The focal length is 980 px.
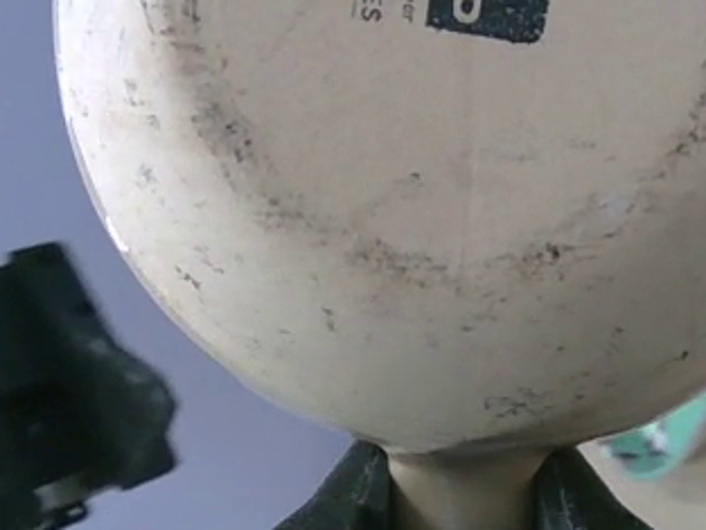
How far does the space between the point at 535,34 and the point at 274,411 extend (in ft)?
2.568

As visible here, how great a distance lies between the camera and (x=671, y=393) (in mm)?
97

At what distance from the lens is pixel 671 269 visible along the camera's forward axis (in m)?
0.089

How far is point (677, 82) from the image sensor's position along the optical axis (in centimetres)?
8.6

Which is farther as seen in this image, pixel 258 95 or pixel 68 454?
pixel 68 454

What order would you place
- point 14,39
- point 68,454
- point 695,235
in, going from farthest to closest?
point 14,39 → point 68,454 → point 695,235

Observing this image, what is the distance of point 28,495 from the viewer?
343 millimetres

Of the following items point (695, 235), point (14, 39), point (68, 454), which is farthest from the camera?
point (14, 39)

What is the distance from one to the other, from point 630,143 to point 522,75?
1.1cm

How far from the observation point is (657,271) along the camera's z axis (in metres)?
0.089

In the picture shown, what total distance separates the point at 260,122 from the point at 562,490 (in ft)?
0.163

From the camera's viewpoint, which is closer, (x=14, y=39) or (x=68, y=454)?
(x=68, y=454)

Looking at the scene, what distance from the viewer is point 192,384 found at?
0.838 m

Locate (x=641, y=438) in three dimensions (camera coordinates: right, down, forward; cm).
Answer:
(12.7, 7.6, 41.5)

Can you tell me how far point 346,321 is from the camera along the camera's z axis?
0.298 ft

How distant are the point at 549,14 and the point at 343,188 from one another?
24 millimetres

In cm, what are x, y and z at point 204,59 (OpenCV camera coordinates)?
(-1.3, -1.8, 9.1)

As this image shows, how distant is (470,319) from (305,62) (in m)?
0.027

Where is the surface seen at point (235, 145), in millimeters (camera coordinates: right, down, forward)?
(-10, -10, 90)

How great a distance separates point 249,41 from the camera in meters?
0.090

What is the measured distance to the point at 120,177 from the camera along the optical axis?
3.75 inches
